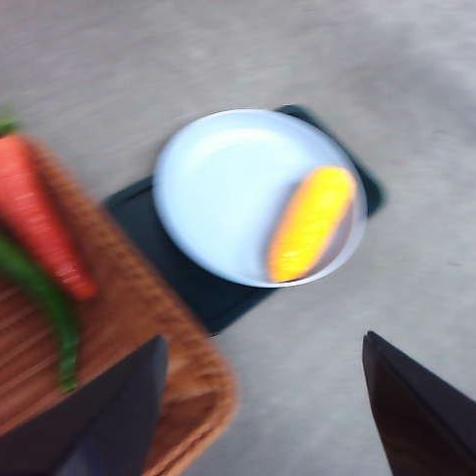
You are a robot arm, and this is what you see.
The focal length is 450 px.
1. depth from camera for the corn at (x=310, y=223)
Looks like 0.421 meters.
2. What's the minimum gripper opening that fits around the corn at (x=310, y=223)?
Something like 0.058 meters.
